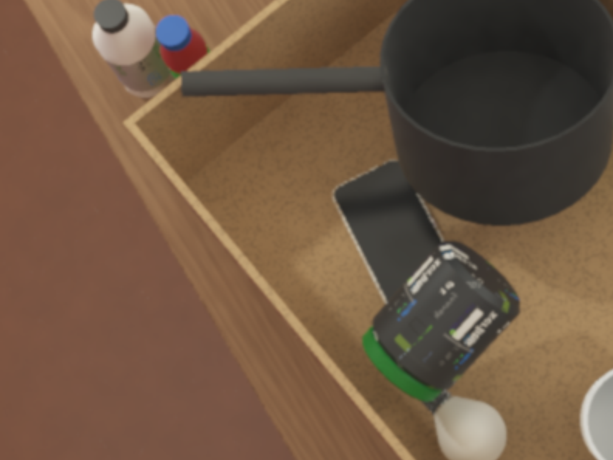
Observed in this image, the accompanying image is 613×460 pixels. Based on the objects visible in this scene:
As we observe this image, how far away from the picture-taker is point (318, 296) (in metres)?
1.39

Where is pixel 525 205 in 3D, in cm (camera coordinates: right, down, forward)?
(18.5, -2.1, 126.6)

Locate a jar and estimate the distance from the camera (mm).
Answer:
(440, 321), 1224 mm

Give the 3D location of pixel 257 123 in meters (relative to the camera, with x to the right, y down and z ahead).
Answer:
(-0.047, -0.103, 1.454)

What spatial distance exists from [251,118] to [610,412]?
44.4 cm

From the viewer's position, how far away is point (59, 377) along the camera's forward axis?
2285 mm

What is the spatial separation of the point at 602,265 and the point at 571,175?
13.7 cm

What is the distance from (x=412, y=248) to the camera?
54.47 inches

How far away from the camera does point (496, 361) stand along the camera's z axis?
134.8cm

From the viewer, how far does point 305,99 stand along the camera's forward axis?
4.769ft

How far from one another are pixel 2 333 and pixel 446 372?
1.23 m

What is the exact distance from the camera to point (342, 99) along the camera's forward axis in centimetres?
144.7

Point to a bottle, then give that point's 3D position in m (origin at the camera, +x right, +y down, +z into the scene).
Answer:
(130,47), at (-0.162, -0.168, 1.389)

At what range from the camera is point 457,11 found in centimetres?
134.1

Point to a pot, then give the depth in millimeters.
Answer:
[482, 90], 1371 millimeters

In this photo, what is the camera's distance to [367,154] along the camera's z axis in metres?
1.43
